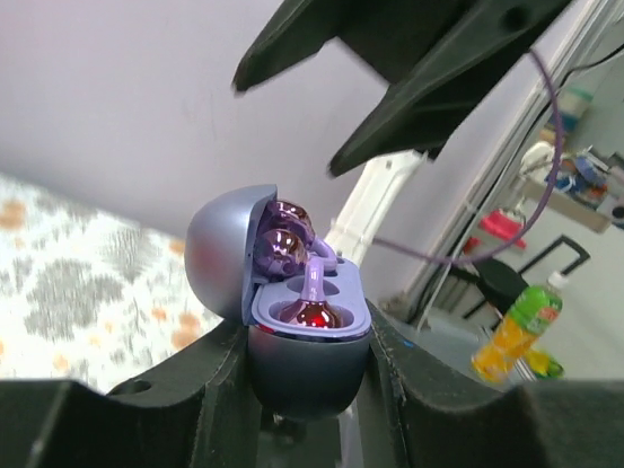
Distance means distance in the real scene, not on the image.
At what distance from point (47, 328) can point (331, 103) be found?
1.624ft

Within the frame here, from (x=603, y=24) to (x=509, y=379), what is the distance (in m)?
0.589

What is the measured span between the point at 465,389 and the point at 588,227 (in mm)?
841

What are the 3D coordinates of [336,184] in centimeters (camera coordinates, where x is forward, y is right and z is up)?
(75.7, 4.2, 8.4)

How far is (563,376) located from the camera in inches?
92.61

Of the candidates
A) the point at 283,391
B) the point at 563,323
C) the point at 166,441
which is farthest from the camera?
the point at 563,323

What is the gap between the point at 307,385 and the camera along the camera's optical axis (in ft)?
0.286

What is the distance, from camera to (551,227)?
209.7cm

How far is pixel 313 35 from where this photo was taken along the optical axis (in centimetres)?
18.3

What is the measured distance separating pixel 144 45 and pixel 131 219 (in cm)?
28.3

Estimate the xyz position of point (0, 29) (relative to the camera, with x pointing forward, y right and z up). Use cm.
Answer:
(64.0, -44.6, 29.2)

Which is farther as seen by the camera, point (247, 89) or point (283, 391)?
point (247, 89)

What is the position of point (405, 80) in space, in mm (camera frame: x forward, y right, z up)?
(159, 33, 54)

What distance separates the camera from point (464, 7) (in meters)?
0.182

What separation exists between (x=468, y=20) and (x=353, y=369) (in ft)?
0.425

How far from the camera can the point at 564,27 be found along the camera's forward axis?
2.117 feet

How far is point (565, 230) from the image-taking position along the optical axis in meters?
2.232

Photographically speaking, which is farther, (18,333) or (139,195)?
(139,195)

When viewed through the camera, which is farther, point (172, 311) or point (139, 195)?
point (139, 195)

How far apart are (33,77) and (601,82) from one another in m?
3.296

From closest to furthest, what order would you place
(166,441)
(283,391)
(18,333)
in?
(166,441) < (283,391) < (18,333)

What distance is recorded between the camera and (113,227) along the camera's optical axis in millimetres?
692

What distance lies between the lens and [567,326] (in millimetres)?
2480
